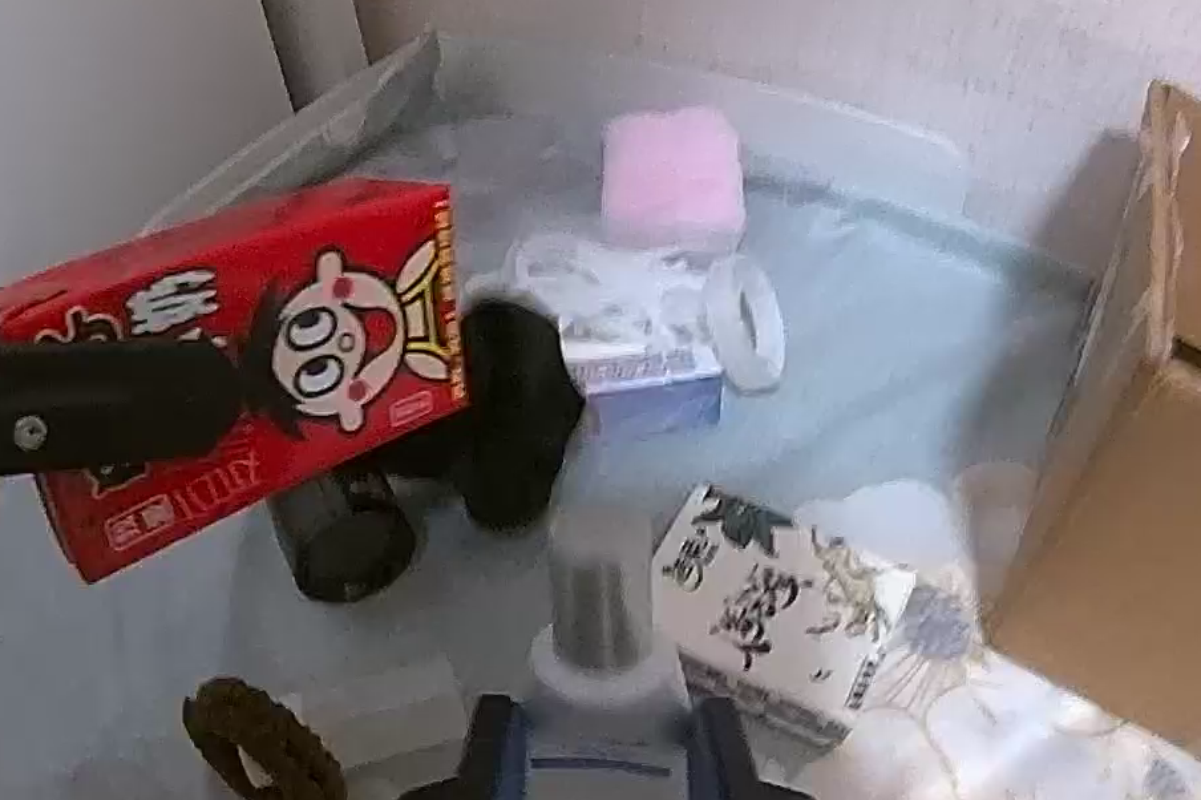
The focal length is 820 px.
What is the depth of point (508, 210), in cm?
31.6
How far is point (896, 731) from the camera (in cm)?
18.5
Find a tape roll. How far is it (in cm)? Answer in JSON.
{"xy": [743, 310], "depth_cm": 25.0}
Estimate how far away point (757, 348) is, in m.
0.247
